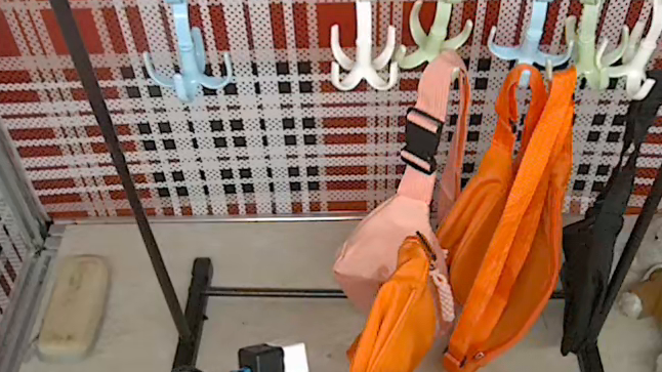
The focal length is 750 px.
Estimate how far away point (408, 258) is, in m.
0.69
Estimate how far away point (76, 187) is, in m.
1.23
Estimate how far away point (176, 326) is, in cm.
103.4
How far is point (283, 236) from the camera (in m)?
1.29
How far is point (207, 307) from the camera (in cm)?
113.1
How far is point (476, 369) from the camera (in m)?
0.97
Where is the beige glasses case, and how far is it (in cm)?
(77, 301), 108.9 cm
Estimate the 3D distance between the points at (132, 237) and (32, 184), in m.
0.42
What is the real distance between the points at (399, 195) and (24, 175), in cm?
69.1
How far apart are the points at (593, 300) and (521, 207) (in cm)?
15.0
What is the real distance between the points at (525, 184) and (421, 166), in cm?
11.3
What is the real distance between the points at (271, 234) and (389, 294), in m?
0.65
